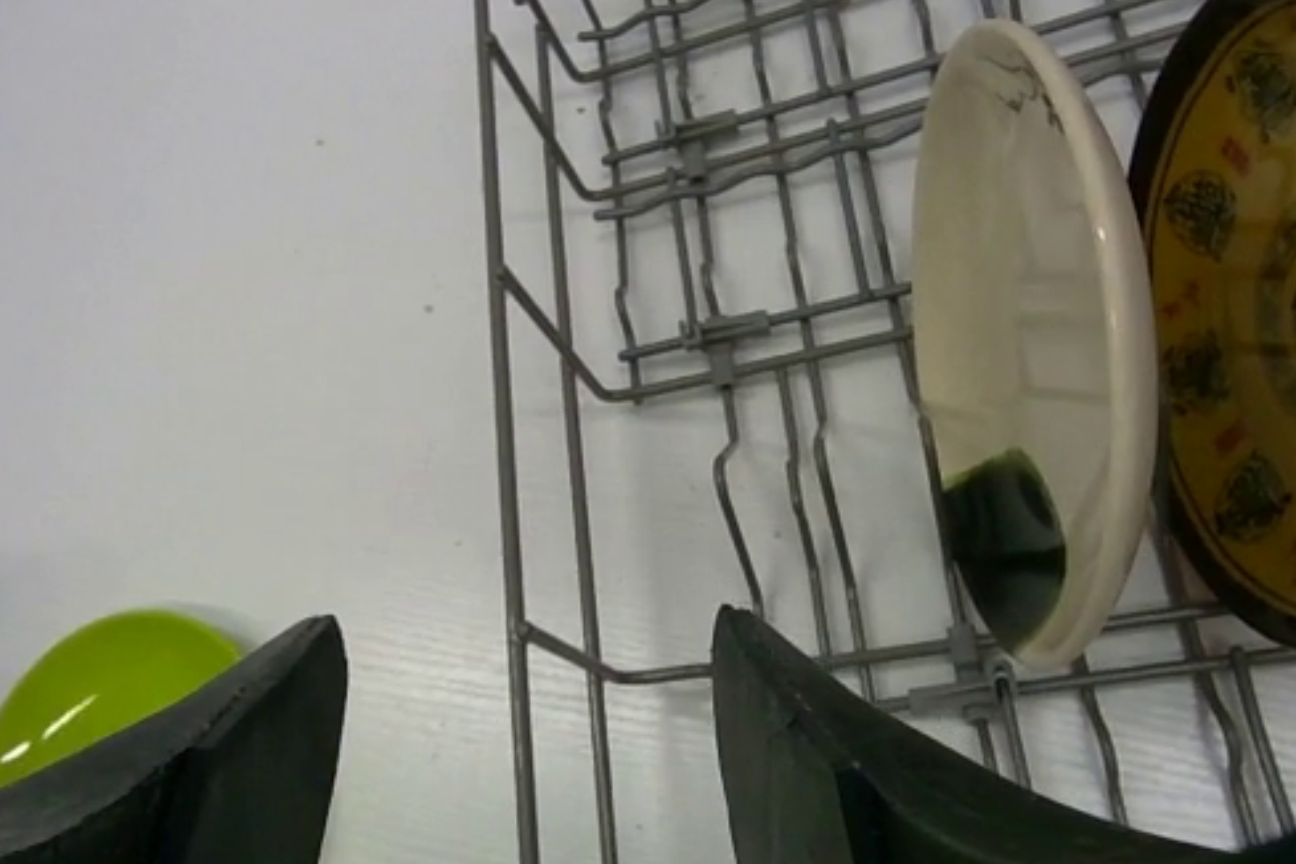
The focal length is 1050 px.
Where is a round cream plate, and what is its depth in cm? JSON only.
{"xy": [1032, 308], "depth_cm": 24.7}
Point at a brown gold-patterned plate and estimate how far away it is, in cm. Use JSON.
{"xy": [1268, 162], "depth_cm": 24.4}
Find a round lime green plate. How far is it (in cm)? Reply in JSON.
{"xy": [125, 666], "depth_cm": 40.0}
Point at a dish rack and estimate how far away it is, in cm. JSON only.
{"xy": [714, 35], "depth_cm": 39.2}
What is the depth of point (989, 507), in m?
0.276
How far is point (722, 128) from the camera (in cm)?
37.7
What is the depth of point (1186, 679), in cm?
27.6
